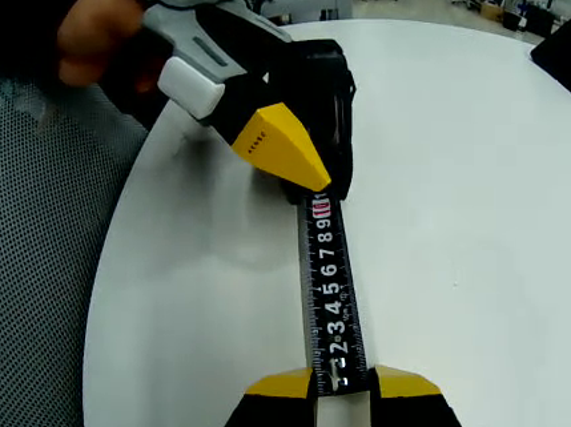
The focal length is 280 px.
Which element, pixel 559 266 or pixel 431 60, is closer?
pixel 559 266

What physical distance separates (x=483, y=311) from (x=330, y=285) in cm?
8.7

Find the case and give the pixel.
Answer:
(321, 109)

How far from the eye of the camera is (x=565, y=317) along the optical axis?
98 millimetres

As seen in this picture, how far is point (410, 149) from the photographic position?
0.194m

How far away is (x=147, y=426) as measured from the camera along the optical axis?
0.113m

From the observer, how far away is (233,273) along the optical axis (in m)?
0.160

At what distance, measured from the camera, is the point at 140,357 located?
13.8cm

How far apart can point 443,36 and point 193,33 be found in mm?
420

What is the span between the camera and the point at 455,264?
0.449ft

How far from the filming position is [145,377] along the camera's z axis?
0.131 metres

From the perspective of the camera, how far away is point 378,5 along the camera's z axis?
9.312 feet

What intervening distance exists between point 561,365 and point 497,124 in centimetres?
21.6

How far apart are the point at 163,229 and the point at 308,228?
10.8cm

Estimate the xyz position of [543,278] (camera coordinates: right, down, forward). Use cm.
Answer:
(15.8, 3.8, 11.7)

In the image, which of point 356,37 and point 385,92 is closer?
point 385,92

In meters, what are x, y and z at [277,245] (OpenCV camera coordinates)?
(-0.005, 0.019, 0.165)
